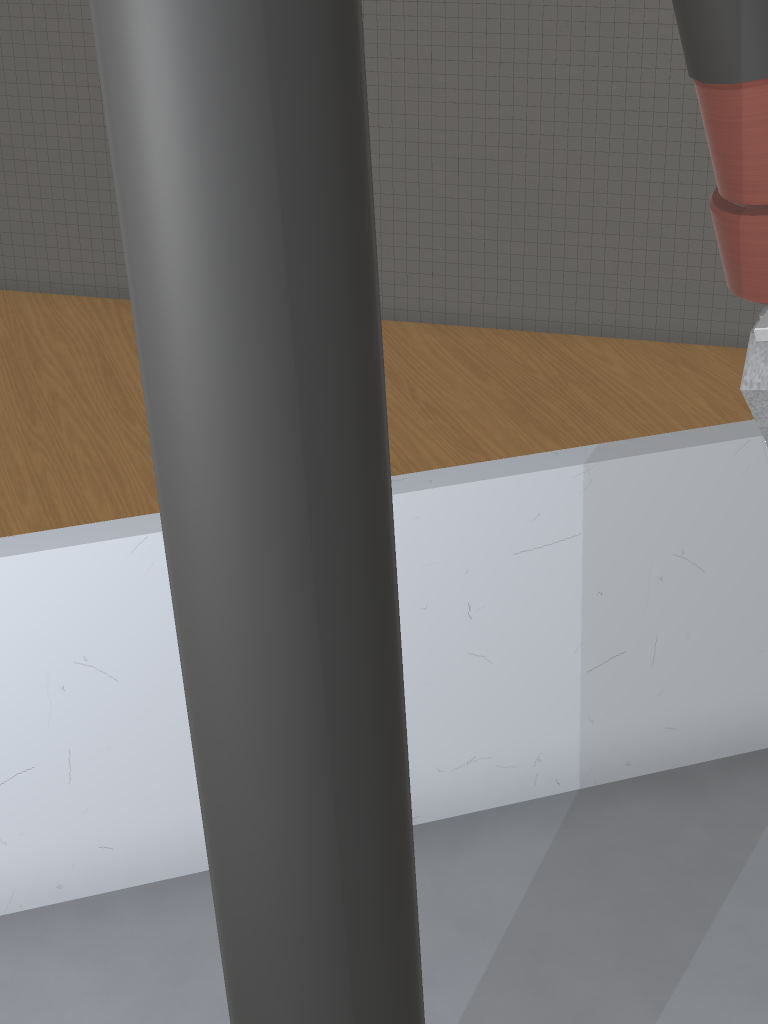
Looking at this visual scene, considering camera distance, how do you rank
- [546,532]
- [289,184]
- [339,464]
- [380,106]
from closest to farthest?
1. [289,184]
2. [339,464]
3. [546,532]
4. [380,106]

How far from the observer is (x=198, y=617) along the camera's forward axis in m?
0.424

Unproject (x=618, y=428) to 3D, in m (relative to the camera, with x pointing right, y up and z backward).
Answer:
(0.439, 0.156, -3.165)

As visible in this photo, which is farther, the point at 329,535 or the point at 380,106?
the point at 380,106

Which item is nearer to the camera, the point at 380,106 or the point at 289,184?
the point at 289,184

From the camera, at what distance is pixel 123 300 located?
3.877 m

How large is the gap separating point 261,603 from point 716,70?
31.1cm

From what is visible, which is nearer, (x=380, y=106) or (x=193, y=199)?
(x=193, y=199)

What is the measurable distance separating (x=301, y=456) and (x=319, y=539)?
0.077 ft

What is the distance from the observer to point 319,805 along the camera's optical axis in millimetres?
443

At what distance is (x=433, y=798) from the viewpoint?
0.889m

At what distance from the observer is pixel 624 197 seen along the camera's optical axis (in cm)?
346.4

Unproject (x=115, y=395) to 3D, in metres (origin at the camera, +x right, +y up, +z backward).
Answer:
(-0.533, 0.231, -3.356)

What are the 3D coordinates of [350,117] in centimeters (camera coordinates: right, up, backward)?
(-0.7, 8.6, -37.0)

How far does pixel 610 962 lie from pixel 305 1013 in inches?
13.77

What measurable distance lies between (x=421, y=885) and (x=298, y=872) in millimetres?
408

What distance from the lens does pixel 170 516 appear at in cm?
41.5

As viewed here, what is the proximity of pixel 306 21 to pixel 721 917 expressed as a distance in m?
0.586

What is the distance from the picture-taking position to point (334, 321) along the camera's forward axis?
38.4 cm

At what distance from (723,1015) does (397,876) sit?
0.349m

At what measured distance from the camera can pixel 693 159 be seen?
339.2 centimetres

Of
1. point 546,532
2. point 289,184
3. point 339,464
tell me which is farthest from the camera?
point 546,532

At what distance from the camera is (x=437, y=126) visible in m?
3.507
